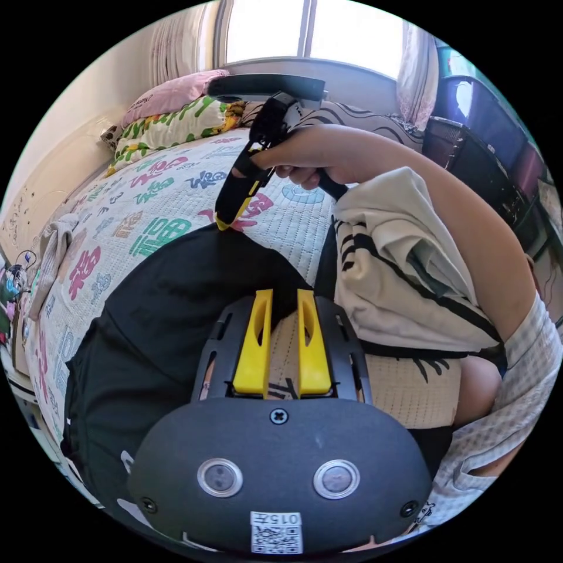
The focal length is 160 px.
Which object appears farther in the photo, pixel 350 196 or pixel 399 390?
pixel 399 390

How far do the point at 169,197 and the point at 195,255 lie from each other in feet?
0.739

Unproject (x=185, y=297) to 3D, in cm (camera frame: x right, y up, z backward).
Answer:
(-11.9, -1.3, -17.8)

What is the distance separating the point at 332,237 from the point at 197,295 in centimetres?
20.2

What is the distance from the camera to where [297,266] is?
0.220 m

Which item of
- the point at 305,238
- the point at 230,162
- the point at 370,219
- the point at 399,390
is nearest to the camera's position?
the point at 370,219

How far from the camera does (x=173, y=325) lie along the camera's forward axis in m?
0.161

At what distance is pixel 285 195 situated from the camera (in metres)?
0.302

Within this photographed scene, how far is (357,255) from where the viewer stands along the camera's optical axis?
4.67 inches

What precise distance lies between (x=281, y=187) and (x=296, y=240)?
16.3 centimetres

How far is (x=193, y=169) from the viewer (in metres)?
0.361

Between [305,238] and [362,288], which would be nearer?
[362,288]

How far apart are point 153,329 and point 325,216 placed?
1.029 feet

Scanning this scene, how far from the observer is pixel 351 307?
0.427 feet

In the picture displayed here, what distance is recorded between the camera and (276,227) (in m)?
0.253

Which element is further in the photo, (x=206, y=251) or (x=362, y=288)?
(x=206, y=251)

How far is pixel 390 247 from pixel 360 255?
0.080ft

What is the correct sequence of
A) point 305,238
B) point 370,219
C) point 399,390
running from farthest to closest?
1. point 305,238
2. point 399,390
3. point 370,219

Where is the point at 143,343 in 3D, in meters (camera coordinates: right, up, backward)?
(-0.164, -0.066, -0.143)

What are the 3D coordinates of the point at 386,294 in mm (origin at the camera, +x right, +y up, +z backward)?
(80, -5, -115)

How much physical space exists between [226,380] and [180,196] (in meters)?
0.388

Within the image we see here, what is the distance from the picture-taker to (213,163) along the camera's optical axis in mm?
378

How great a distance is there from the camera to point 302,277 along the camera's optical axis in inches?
7.98
